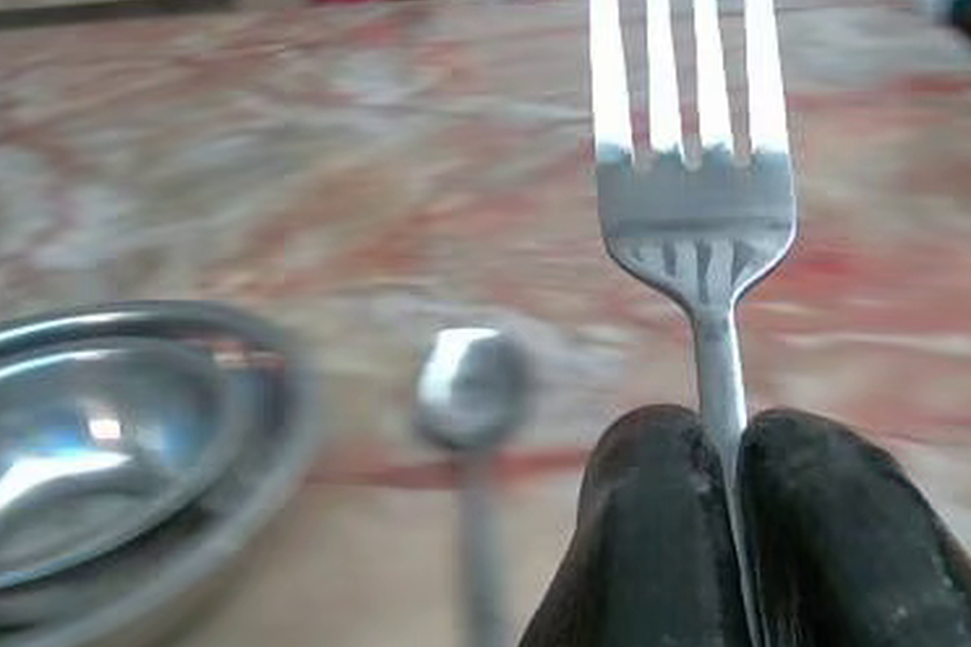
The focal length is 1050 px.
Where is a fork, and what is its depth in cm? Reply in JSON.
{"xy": [708, 225], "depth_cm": 12.3}
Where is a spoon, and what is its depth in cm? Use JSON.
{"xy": [476, 376], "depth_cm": 40.3}
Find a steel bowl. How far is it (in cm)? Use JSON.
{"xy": [30, 463], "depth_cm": 33.8}
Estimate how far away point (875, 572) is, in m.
0.067
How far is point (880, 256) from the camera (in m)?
0.473
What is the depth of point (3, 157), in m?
0.692
